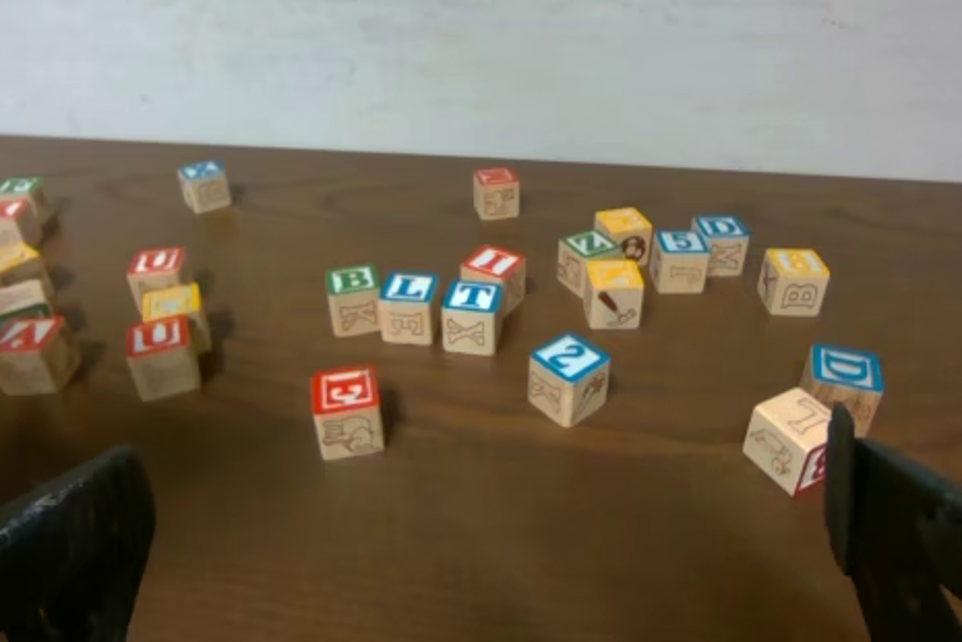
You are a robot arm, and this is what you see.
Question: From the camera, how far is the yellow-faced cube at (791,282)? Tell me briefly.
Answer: About 40.3cm from the camera.

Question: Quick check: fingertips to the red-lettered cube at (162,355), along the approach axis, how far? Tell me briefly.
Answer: It's 21.9cm.

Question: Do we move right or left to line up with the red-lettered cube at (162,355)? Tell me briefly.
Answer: It's left for the red-lettered cube at (162,355).

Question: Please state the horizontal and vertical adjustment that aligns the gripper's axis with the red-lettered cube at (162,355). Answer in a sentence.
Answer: It's 16.6cm to the left and 11.2cm down in the gripper's frame.

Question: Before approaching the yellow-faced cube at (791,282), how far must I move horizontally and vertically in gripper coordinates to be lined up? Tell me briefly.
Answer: The gripper should go 18.3cm to the right and 10.5cm down.

